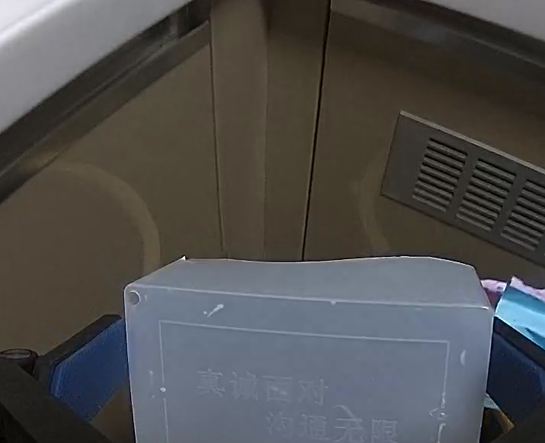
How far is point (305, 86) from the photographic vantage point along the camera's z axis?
0.41 metres

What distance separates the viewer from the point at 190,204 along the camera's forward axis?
408 millimetres

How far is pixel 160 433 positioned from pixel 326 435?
0.118 ft

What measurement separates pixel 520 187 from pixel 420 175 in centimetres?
7.7

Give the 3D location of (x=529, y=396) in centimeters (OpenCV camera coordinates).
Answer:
(4.8, 3.4, 9.6)

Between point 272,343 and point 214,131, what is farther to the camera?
point 214,131

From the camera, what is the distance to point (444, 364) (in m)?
0.11

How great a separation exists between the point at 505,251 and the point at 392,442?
0.35 m

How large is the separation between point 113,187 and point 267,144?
0.18m

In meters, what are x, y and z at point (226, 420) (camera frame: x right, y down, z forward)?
(-0.010, 0.042, 0.113)

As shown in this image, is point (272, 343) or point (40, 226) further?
point (40, 226)

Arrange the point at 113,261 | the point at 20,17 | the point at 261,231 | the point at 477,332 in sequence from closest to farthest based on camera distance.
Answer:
1. the point at 477,332
2. the point at 20,17
3. the point at 113,261
4. the point at 261,231

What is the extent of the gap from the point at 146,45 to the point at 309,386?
0.23 metres

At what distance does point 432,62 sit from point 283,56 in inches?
4.42

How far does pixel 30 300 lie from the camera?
0.953 feet

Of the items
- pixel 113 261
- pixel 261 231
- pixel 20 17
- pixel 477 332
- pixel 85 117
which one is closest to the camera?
pixel 477 332

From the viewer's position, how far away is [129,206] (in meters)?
0.34

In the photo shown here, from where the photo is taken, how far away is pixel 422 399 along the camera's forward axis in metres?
0.11

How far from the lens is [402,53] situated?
350 mm

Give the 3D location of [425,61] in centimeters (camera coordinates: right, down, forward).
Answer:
(9.8, -10.2, 34.5)

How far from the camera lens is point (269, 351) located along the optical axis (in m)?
0.11

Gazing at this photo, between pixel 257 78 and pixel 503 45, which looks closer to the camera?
pixel 503 45

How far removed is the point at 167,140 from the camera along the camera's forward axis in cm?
34.8
